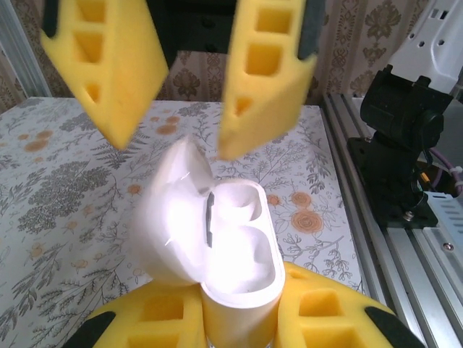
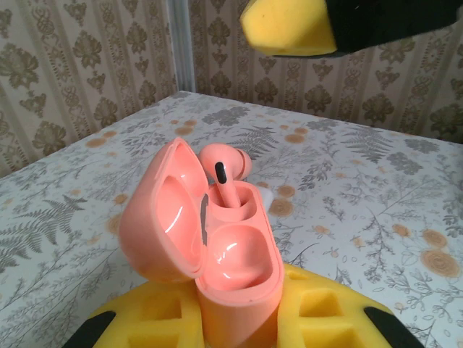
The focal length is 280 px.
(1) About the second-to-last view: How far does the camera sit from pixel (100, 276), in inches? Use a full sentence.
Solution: The distance between the camera and pixel (100, 276) comes out to 11.9 inches.
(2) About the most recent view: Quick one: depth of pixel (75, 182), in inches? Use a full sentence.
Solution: Pixel (75, 182) sits 18.4 inches from the camera.
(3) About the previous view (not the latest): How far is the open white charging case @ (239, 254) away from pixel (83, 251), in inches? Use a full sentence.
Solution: The actual distance between the open white charging case @ (239, 254) and pixel (83, 251) is close to 12.4 inches.
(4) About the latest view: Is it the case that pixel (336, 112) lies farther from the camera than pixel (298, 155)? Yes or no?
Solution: Yes.
